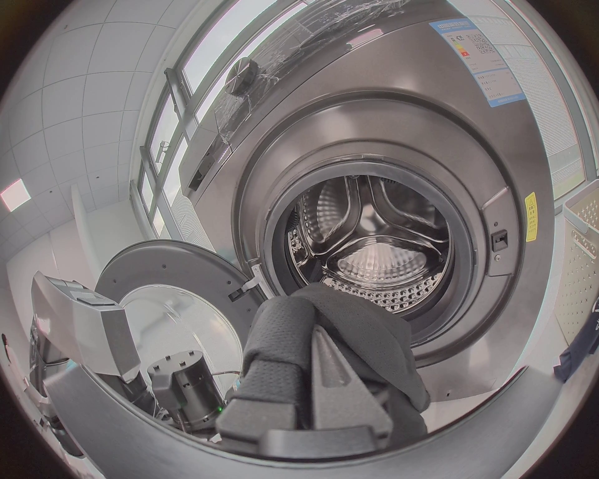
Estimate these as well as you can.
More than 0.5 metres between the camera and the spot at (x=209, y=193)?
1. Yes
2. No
2.
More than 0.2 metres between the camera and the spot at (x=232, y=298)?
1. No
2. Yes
2.
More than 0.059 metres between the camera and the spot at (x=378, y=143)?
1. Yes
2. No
1.
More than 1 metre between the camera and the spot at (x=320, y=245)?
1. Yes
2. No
2.
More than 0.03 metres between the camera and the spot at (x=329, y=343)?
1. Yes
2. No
1.
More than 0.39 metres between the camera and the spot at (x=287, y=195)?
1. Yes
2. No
2.
